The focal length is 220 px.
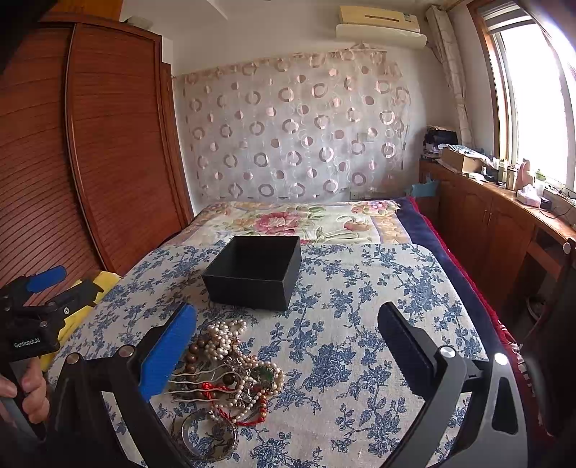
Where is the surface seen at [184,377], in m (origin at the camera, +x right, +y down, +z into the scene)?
(-0.127, 0.166, 0.216)

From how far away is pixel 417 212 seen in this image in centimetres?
120.0

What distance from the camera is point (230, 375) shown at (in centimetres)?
21.1

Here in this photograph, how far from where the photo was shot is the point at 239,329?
28.3cm

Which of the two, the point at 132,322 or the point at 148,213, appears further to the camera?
the point at 148,213

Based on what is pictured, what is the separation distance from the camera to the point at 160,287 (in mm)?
385

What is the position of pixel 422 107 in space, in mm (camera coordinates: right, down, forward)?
(1341, -1337, 1583)

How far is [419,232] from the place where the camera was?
1.02 metres

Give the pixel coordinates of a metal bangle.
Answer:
(209,437)

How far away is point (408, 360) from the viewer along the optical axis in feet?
0.23

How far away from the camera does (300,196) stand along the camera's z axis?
2.24 m

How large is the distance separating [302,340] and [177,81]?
8.738 feet

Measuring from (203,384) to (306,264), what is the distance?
0.914ft

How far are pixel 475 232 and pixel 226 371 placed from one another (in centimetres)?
162.4

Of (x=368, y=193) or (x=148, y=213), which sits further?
(x=368, y=193)

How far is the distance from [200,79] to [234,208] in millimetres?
1559

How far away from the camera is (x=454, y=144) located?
4.778 ft

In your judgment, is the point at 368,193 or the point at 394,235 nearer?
the point at 394,235

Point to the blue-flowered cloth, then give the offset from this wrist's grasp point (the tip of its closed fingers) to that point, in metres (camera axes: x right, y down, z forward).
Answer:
(360, 306), offset (0.106, 0.056, 0.172)
